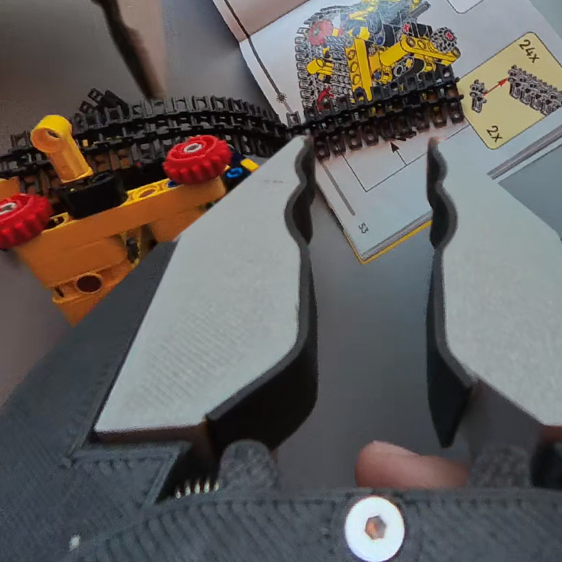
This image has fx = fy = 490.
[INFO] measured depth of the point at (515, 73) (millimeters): 151
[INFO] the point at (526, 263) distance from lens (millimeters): 84
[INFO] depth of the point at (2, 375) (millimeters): 222
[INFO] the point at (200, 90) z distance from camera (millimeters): 217
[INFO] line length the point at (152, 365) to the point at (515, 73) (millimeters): 149
